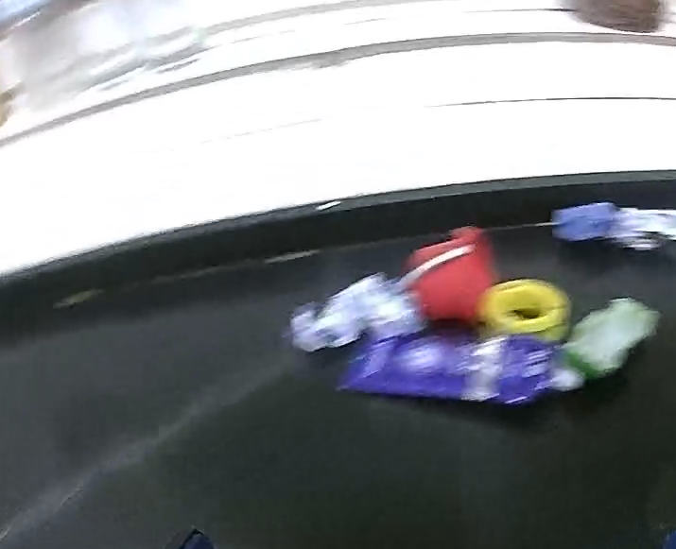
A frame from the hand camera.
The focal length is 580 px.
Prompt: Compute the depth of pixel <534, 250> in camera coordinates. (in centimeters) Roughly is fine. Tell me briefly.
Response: Estimated at 47 cm.

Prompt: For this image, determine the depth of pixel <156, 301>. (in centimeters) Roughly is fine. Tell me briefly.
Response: Estimated at 50 cm.

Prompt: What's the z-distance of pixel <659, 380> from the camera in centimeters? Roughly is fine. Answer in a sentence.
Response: It's 33 cm away.

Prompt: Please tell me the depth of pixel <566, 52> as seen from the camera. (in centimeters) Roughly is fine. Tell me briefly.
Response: Roughly 42 cm.

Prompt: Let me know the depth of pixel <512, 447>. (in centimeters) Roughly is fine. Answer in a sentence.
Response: It's roughly 32 cm from the lens.

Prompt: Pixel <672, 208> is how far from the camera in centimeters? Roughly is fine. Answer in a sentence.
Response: It's 48 cm away.

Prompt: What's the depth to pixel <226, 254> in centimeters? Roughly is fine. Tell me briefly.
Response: Maybe 51 cm.

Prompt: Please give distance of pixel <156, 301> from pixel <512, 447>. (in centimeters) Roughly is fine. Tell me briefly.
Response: Best guess: 33 cm.

